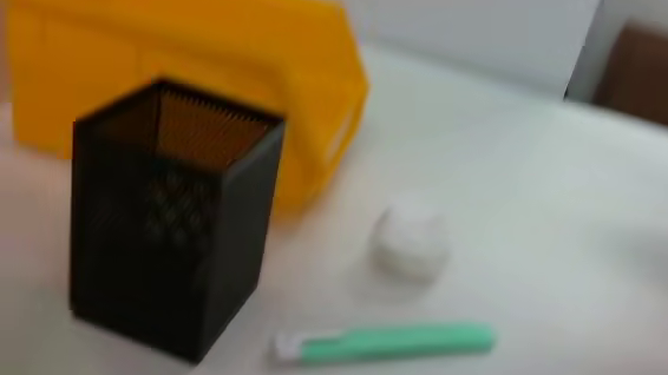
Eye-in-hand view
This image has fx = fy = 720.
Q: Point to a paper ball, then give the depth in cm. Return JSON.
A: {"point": [412, 239], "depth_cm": 44}
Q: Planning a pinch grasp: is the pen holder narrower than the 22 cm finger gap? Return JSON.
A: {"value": true}
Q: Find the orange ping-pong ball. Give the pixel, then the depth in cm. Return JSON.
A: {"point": null, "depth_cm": null}
